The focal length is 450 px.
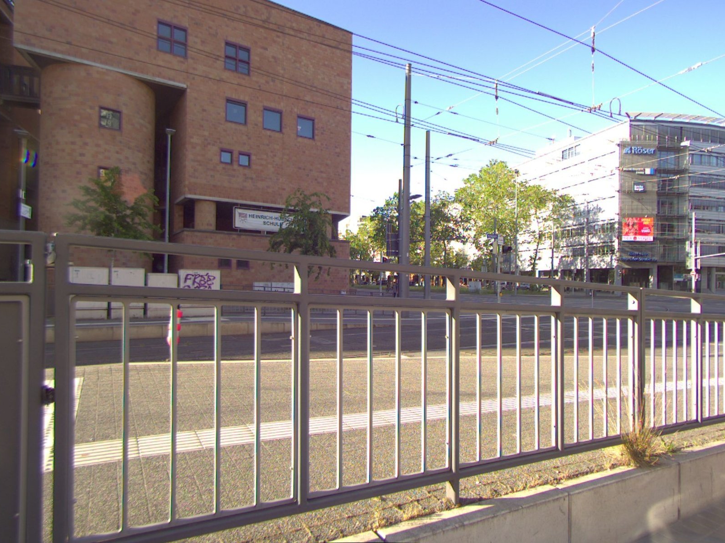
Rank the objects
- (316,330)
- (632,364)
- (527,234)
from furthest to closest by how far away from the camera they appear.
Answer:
(527,234)
(316,330)
(632,364)

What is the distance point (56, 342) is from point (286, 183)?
78.6ft

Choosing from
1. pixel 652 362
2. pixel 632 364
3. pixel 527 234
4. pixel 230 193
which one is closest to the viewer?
pixel 632 364

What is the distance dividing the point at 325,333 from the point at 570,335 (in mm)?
6352

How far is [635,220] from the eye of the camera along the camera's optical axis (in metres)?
64.6

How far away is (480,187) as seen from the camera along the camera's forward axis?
68.7m

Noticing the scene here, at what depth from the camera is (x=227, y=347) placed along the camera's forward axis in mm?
8767

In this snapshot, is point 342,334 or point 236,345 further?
point 342,334

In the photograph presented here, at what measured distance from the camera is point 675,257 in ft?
214

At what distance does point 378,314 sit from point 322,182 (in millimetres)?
19345

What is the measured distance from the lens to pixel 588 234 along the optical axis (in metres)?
70.9

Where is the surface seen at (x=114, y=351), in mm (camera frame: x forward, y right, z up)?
(8015, -4428, -1385)

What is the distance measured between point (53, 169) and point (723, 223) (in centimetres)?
8624

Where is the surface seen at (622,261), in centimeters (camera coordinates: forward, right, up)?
(6598, 3872, 142)

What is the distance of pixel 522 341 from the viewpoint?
32.9 feet

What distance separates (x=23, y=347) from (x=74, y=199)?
46.2ft

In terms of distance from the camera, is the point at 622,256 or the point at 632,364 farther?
the point at 622,256

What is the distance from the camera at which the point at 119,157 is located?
26.3 m

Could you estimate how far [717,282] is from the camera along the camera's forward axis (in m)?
68.5

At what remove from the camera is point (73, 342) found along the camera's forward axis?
9.06 metres

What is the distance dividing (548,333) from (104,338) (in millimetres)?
10656

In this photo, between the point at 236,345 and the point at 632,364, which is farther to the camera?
the point at 236,345

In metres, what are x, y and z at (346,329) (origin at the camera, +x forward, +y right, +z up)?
(12.06, -0.44, -1.51)
